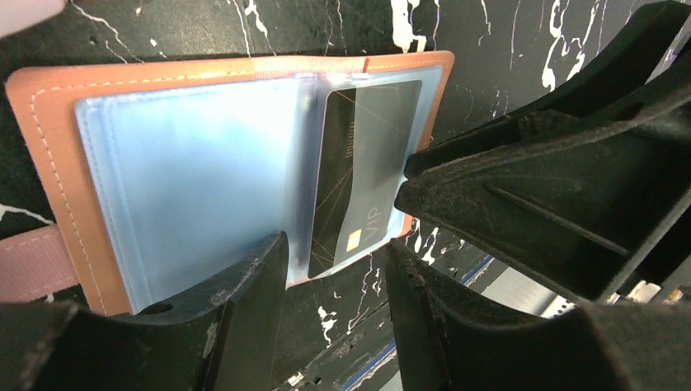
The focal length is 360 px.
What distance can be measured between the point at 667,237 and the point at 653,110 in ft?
0.153

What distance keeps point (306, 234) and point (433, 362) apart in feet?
0.286

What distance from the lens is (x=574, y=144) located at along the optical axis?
0.113 meters

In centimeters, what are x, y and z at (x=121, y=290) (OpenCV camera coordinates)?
(-7.3, 3.1, 11.3)

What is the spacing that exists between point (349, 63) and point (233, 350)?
10.1 centimetres

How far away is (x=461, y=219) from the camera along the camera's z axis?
13.9 cm

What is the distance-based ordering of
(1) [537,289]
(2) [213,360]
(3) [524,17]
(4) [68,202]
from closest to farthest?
(2) [213,360]
(4) [68,202]
(3) [524,17]
(1) [537,289]

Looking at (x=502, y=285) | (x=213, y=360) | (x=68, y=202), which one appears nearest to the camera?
(x=213, y=360)

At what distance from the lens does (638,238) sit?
0.112 meters

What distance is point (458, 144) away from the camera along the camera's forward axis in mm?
168

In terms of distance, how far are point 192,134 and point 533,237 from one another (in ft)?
0.404

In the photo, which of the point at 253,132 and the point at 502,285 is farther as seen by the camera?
the point at 502,285

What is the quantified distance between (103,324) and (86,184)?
0.070 metres

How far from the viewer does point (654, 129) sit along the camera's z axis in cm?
10.4

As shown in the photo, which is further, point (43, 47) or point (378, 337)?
point (378, 337)

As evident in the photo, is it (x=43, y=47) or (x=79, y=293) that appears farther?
(x=79, y=293)

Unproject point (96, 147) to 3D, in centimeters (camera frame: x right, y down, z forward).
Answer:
(-6.4, -1.2, 9.0)

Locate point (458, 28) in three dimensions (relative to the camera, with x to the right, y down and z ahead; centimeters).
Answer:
(5.3, -7.8, 16.7)

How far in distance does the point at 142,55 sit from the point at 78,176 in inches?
1.39

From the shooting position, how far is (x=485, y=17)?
0.580ft

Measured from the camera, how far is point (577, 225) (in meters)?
0.119

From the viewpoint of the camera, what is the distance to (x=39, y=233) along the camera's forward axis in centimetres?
9.4

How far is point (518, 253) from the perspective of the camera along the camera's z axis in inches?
5.25
